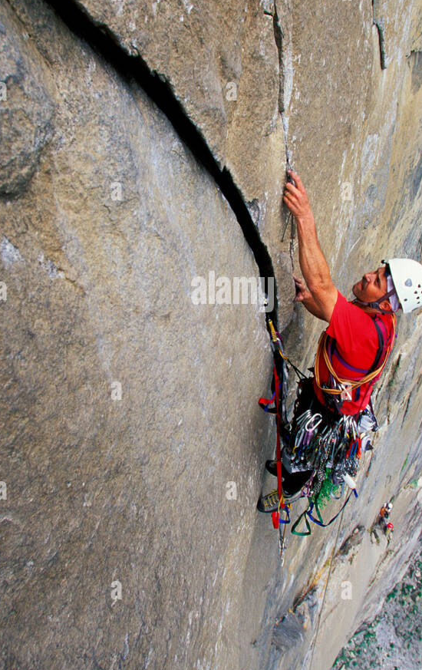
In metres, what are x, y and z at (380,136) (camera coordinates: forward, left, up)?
(3.21, -1.07, 1.25)

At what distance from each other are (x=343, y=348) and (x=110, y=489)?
1470 millimetres

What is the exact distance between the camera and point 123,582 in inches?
69.3

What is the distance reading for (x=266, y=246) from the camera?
2.36 meters

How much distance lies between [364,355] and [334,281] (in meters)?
0.78

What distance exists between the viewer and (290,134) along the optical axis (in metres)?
2.20

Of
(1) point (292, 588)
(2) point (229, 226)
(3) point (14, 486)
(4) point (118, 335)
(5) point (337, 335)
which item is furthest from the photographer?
(1) point (292, 588)

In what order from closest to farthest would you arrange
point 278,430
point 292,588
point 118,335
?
1. point 118,335
2. point 278,430
3. point 292,588

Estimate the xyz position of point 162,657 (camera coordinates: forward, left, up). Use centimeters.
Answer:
(214, 20, -131)

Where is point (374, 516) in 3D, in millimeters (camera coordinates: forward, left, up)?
(8053, -2549, -2820)

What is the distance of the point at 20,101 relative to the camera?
1092mm

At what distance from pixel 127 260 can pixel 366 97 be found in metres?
1.98

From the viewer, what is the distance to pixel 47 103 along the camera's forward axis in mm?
1151

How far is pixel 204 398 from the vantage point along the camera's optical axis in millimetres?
2173

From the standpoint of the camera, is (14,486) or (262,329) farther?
(262,329)

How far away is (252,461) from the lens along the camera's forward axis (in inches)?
116

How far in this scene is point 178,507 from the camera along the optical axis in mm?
2078

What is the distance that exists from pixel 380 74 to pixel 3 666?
312cm

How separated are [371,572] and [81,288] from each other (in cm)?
908

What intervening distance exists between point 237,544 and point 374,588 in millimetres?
8110

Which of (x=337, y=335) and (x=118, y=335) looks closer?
(x=118, y=335)

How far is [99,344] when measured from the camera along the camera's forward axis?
4.85 feet

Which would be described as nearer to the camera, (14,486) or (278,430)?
(14,486)
